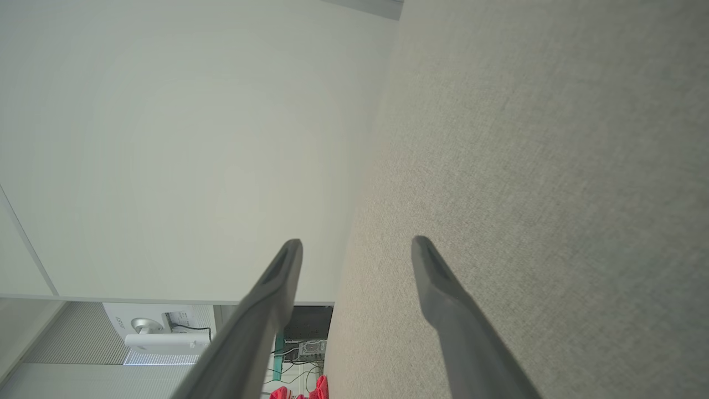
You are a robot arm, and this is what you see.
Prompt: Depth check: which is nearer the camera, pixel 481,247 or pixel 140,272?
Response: pixel 481,247

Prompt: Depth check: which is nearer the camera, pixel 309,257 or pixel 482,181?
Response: pixel 482,181

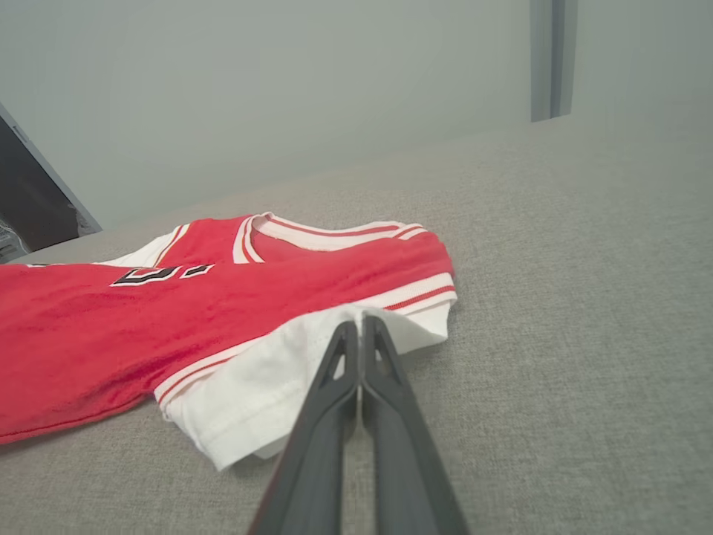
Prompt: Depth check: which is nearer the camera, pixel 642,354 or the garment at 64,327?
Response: pixel 642,354

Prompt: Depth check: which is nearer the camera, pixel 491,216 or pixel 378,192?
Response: pixel 491,216

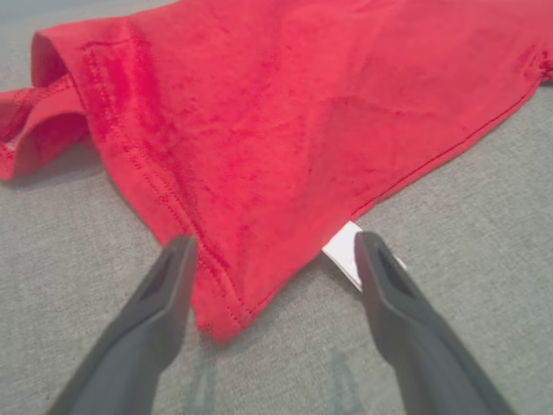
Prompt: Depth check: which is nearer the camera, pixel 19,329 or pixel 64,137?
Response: pixel 19,329

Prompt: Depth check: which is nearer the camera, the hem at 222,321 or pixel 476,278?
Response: hem at 222,321

